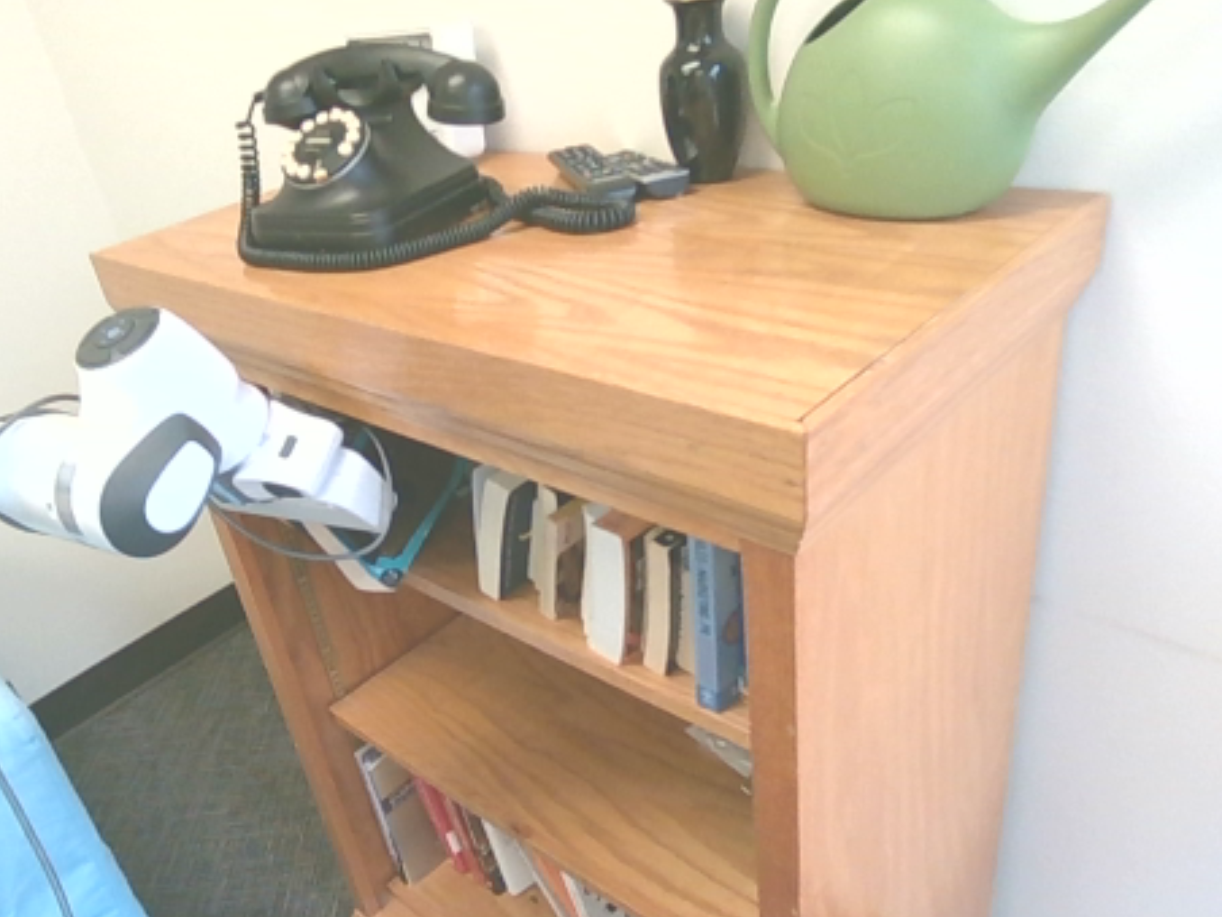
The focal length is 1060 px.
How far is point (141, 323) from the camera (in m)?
0.749
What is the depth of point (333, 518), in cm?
90.5
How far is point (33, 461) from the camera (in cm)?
77.1
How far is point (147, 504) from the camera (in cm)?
74.0
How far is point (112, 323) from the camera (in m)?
0.762
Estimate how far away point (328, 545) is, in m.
1.003
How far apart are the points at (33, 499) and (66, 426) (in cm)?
5.9
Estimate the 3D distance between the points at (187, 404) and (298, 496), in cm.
11.5
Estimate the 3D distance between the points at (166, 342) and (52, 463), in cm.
12.0
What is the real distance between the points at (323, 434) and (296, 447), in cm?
2.4
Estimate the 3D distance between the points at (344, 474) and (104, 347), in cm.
20.4
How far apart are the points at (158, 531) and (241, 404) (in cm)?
12.3
